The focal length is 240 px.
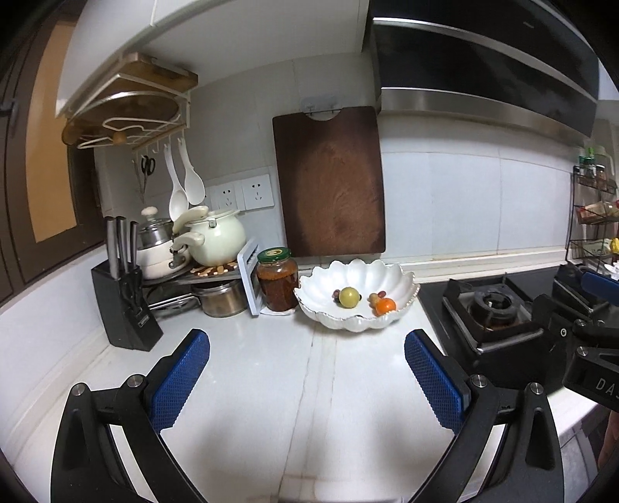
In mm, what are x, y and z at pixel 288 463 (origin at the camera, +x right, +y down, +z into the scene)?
(-24, 260, 227)

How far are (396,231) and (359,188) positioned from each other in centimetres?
16.4

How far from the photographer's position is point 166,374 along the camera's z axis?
0.237 ft

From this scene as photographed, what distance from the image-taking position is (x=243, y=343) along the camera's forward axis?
486 mm

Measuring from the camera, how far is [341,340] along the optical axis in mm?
462

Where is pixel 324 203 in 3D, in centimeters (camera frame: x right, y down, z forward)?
(4.6, -15.3, 60.1)

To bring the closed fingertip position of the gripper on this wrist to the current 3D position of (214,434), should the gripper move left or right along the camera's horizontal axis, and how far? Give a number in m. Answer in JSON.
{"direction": "left", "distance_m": 0.139}

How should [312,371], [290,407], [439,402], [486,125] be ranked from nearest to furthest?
[439,402], [290,407], [312,371], [486,125]

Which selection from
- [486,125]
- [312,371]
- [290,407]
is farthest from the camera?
[486,125]

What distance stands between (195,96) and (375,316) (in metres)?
0.80

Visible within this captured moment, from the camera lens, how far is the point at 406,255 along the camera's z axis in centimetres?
65.2

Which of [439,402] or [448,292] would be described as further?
[448,292]

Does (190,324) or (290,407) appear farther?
(190,324)

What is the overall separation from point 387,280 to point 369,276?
2.20 inches

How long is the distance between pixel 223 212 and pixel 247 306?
10.20 inches

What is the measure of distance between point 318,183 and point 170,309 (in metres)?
0.59

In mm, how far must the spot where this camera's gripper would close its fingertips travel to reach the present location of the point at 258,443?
263

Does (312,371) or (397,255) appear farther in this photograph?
(397,255)

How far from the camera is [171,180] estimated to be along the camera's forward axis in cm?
56.4

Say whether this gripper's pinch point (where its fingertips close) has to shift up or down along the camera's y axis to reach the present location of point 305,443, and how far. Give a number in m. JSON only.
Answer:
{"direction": "down", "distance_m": 0.212}

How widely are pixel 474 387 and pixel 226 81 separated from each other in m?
0.79

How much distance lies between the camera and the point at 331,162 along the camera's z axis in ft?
1.83

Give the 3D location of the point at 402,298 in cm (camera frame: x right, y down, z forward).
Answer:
(22.6, 8.4, 52.6)

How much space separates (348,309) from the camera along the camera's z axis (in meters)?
0.55

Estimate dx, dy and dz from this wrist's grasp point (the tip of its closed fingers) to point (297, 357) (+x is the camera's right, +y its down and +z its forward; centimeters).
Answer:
(-1.8, 14.7, 30.1)

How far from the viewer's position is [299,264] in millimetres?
707

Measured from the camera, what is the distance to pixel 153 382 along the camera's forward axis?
67 mm
